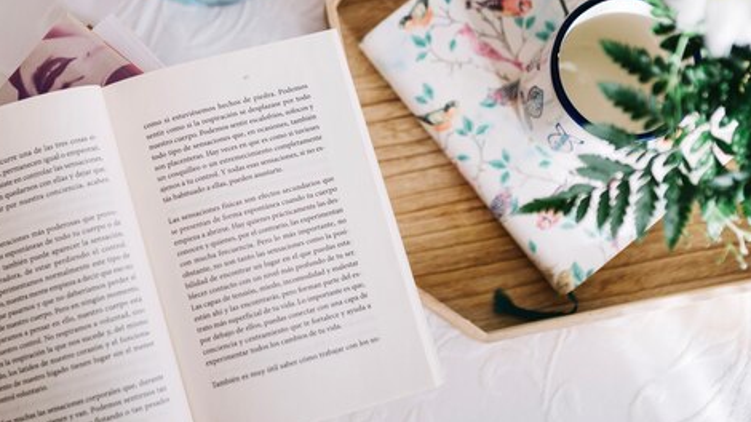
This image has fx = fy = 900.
If I'm looking through this camera, how far away is the white enamel mug at (550, 88) (cm)? Roughly 52.9 centimetres.
Give me the depth of pixel (464, 143). [cm] Roughly 58.7 centimetres.
From the viewpoint of this shot, is pixel (358, 11) under 100 centimetres away? Answer yes or no. Yes.
Give the depth of the book page at (270, 237) relative to the camera. [cm] Roughly 53.9 centimetres.
Tell me the distance from the camera to pixel (614, 13). [cm] Roughly 51.5 centimetres.
